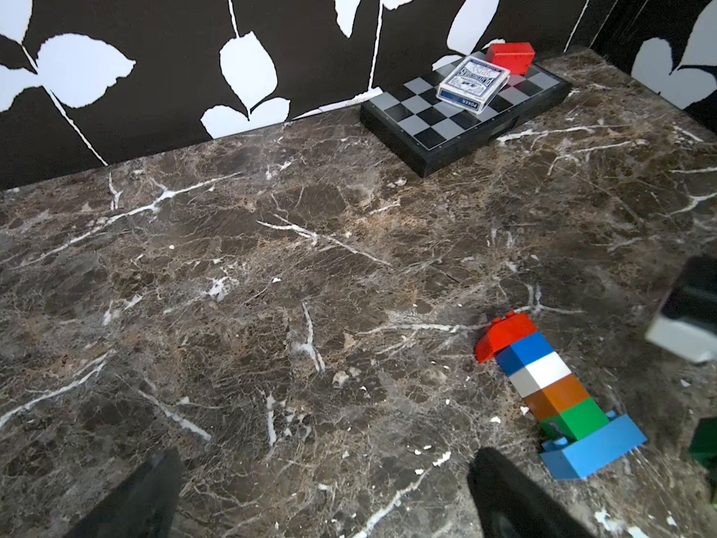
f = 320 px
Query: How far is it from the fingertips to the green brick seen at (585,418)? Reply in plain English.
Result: About 10.2 in straight-line.
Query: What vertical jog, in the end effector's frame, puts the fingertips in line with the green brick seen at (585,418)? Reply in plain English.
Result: You'd move 4.5 in down.
